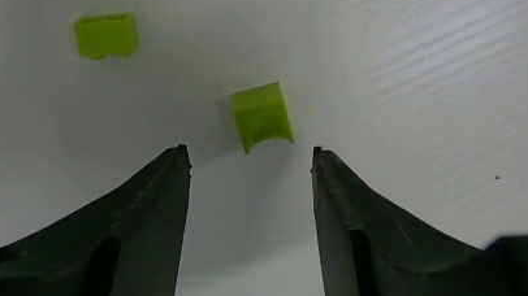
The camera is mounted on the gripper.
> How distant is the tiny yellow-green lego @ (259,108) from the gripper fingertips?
1.6 cm.
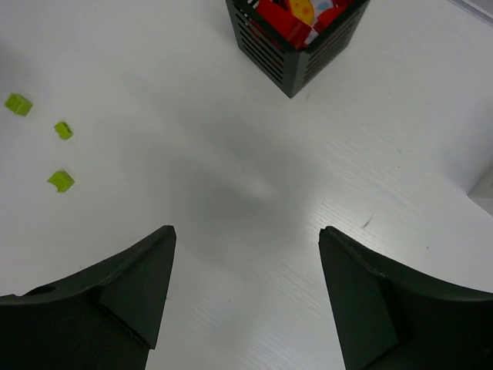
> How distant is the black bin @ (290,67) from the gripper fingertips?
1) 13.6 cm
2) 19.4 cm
1
